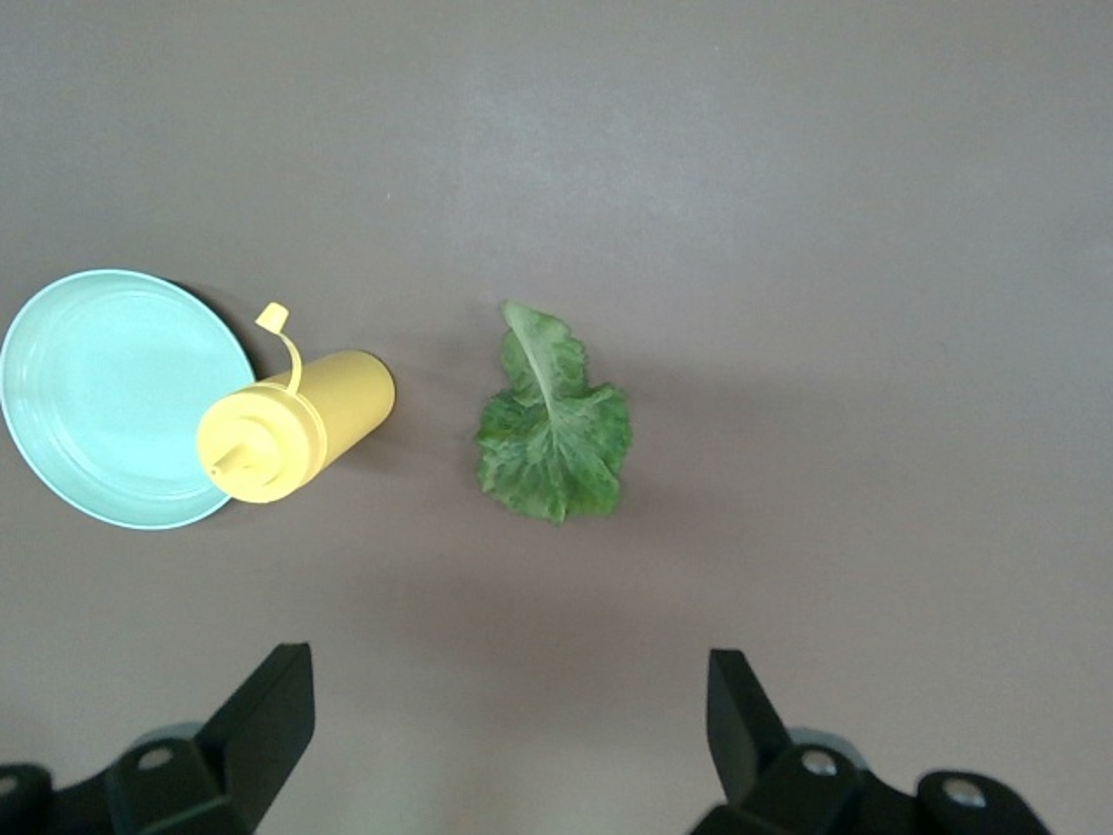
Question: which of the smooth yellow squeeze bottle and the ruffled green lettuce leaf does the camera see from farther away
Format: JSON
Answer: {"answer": "ruffled green lettuce leaf"}

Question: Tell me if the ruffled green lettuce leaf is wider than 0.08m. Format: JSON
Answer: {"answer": true}

